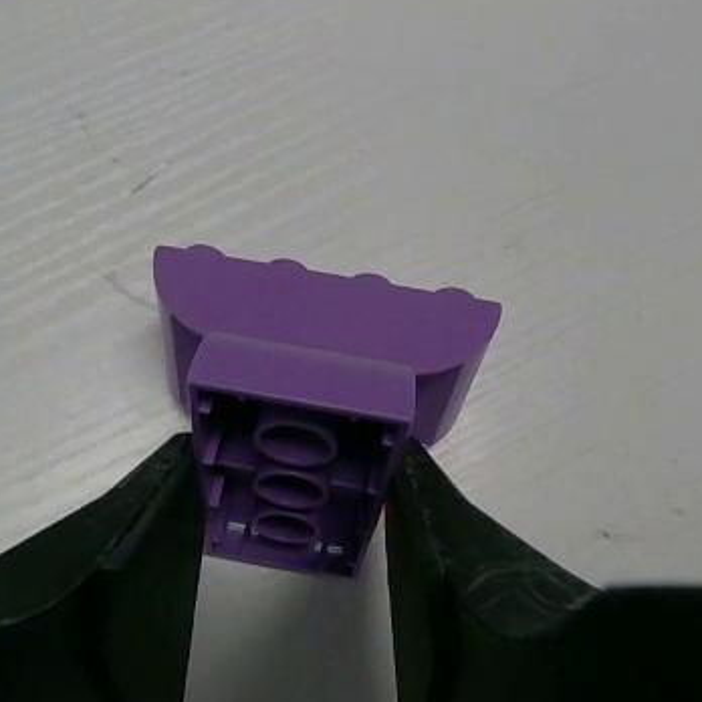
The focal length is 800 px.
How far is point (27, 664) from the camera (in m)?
0.06
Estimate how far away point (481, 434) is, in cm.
17.6
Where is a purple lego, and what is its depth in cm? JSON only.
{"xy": [305, 374], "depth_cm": 12.0}
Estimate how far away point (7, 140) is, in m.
0.18
